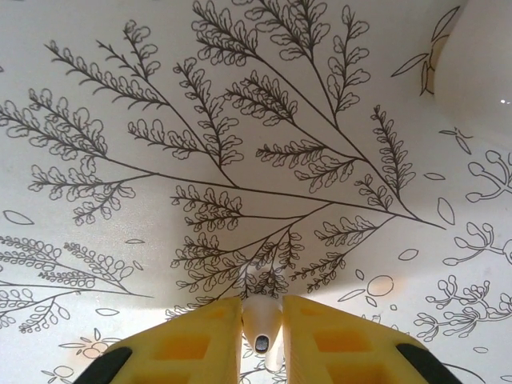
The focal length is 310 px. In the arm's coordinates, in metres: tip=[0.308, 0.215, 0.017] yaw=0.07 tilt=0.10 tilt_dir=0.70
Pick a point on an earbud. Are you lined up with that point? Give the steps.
Earbud: pixel (262, 320)
Where the gripper would land: (262, 310)
Offset right in the picture ≈ 0.000 m
Offset up in the picture ≈ -0.002 m
Picture right, in the arm's axes = (cos(yaw), sin(yaw)) = (cos(0.07), sin(0.07)) = (0.998, 0.070)
Picture up, in the arm's axes = (-sin(yaw), cos(yaw)) = (-0.070, 0.998)
Move = offset right × picture right + offset up × picture up = 0.000 × (0.998, 0.070) + (-0.002) × (-0.070, 0.998) = (0.000, -0.002) m
Goal = tip + move = (0.308, 0.215) + (0.000, -0.002) = (0.308, 0.213) m
Length of the move = √(0.000² + (-0.002)²) = 0.002 m
Lined up (within 0.02 m)? 0.002 < 0.02, so yes
